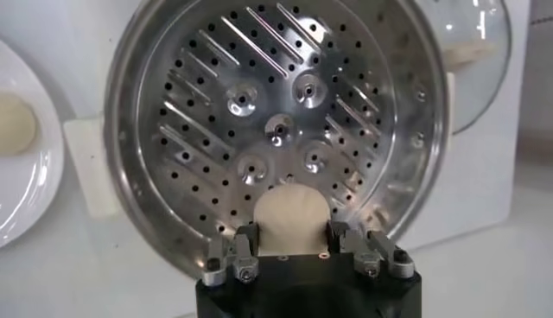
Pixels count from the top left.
How far is the point at (95, 31) to the point at (340, 119)?
Options: 9.3 inches | 18.6 inches | 13.2 inches | 6.6 inches
=> 13.2 inches
Would you say the point at (340, 119) lies more than 6.1 inches from where the camera is?
Options: Yes | No
=> Yes
From where this photo was taken, how far away is the point at (443, 29)?
Options: 37.6 inches | 19.0 inches
=> 19.0 inches
What distance separates the point at (370, 19) from the point at (444, 34)?
Options: 11.6 inches | 22.1 inches | 6.0 inches | 3.2 inches
=> 11.6 inches
From the camera's point of view, how much farther is the point at (444, 34) than the point at (96, 111)?
Options: 3.7 inches | 7.8 inches
=> 3.7 inches
Which is nearer to us in this shot, the point at (370, 19) or the point at (394, 177)?
Options: the point at (370, 19) | the point at (394, 177)
=> the point at (370, 19)
distance the point at (394, 177) and the point at (443, 29)
Options: 12.9 inches | 22.9 inches | 40.4 inches
=> 12.9 inches
If I'm looking through this camera, how far away is the point at (95, 31)?
Options: 6.9 inches | 14.4 inches
=> 14.4 inches
